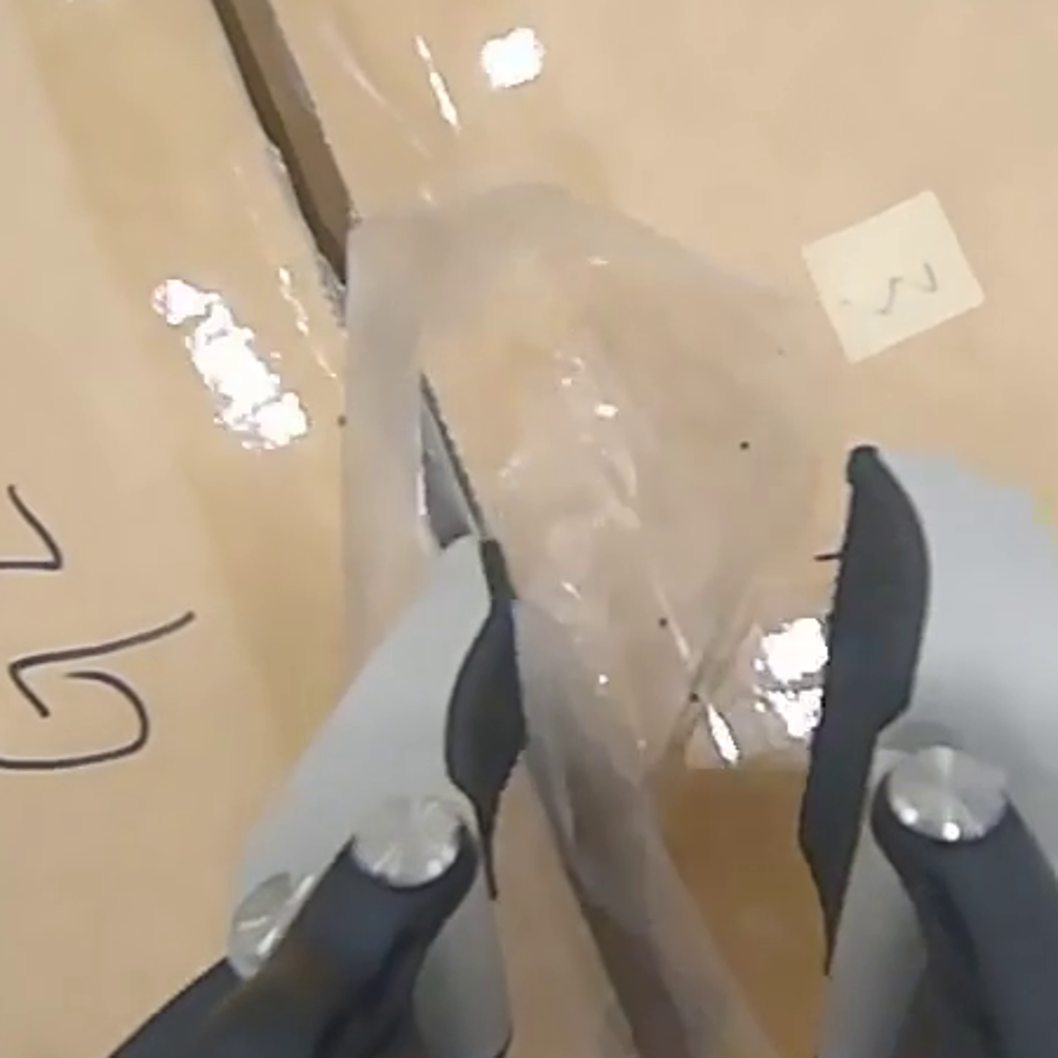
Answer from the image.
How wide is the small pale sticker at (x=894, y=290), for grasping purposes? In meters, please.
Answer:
0.021m
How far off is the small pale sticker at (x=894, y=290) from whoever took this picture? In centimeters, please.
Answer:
15.3cm
